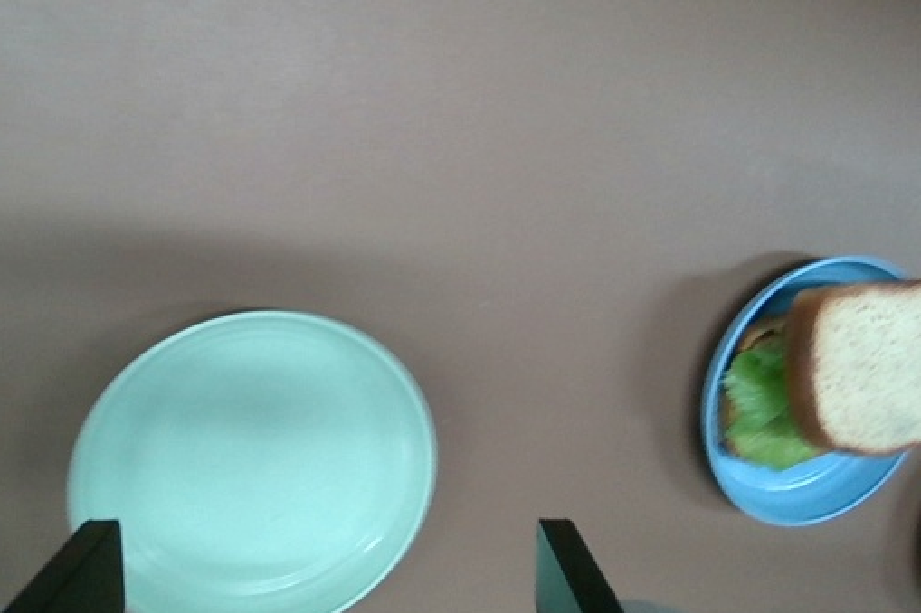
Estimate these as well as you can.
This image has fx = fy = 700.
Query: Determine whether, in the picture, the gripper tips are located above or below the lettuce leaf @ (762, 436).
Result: below
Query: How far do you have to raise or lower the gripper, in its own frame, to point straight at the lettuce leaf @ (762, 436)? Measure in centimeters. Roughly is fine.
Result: 8 down
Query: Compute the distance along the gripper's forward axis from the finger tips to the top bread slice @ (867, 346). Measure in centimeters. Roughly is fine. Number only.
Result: 27
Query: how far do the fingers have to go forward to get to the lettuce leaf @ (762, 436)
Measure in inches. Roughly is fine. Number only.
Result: 12
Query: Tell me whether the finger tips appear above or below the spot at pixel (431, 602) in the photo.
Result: above
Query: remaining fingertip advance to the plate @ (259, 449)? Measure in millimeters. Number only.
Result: 241
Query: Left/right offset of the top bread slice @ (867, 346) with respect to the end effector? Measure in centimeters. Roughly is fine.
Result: 31 to the right
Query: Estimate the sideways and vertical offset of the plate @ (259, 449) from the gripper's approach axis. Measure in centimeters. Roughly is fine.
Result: 6 to the left, 7 down
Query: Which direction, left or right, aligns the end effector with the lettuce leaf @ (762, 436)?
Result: right
